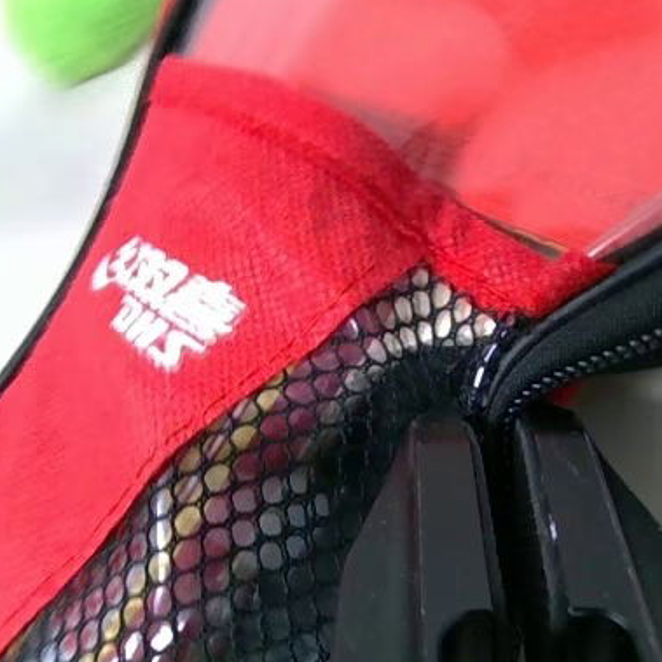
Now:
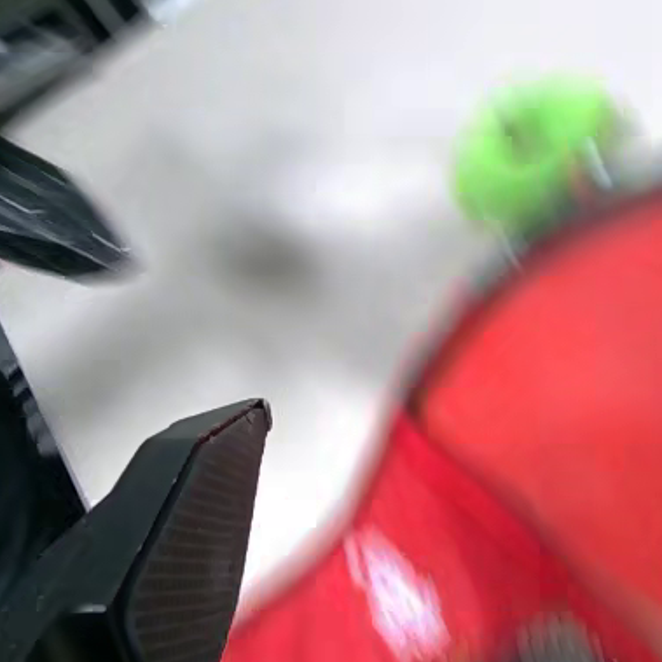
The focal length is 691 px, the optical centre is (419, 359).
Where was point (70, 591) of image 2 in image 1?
on the gripper
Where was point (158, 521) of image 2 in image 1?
on the gripper
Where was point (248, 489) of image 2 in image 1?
on the gripper
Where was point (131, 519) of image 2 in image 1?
on the gripper
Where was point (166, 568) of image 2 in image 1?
on the gripper
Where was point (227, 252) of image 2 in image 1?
out of view
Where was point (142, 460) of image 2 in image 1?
on the gripper
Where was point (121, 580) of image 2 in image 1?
on the gripper
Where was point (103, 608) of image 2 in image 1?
on the gripper
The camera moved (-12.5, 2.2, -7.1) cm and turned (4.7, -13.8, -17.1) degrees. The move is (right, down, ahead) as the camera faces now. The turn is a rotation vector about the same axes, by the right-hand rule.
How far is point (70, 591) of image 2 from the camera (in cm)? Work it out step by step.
In image 1: it moves with the camera, so can't triangulate
Estimated depth ≈ 5.9 cm
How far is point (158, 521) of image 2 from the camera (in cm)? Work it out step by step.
In image 1: it moves with the camera, so can't triangulate
Estimated depth ≈ 6.7 cm
